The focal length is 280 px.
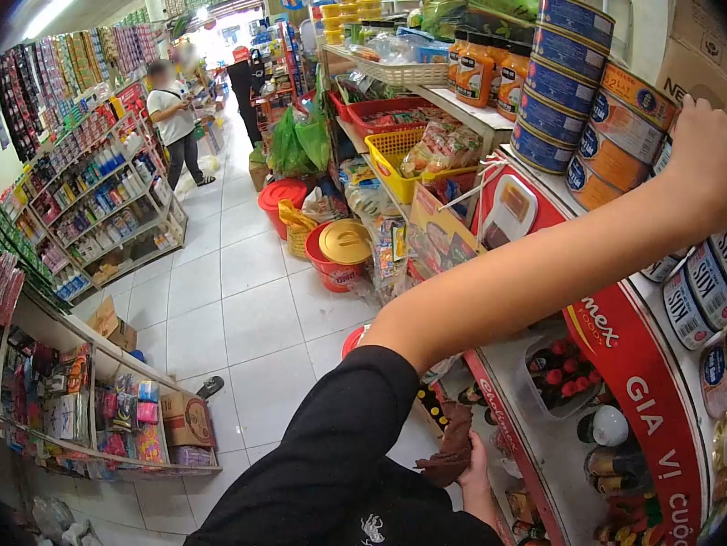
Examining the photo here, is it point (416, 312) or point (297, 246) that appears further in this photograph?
point (297, 246)

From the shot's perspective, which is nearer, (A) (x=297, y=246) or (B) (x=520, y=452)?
(B) (x=520, y=452)

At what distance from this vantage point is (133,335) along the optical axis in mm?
1528

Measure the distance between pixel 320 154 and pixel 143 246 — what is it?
5.958 ft

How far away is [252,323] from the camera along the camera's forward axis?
1.603m

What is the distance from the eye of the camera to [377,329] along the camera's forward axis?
0.198 metres

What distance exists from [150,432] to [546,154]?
1.488 metres

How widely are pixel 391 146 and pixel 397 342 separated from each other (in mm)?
853

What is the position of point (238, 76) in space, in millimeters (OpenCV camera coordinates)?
(-1152, -1798, 1921)

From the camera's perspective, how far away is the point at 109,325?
116.7 centimetres

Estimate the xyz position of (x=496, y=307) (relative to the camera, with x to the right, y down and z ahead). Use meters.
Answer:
(0.073, 0.019, 0.142)

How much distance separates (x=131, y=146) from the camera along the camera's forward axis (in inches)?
53.51

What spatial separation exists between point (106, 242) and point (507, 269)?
9.078ft

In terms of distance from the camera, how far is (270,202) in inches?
67.05

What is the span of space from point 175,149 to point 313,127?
1.897 metres

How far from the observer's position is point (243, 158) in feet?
9.464

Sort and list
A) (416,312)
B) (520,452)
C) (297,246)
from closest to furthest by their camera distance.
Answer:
1. (416,312)
2. (520,452)
3. (297,246)

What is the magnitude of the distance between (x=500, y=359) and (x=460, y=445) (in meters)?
0.194

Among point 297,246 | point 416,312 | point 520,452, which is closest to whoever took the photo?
point 416,312

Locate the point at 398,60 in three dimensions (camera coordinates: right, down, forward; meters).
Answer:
(0.062, -0.381, 0.397)

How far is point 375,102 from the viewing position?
1061mm

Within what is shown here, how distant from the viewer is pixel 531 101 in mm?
216
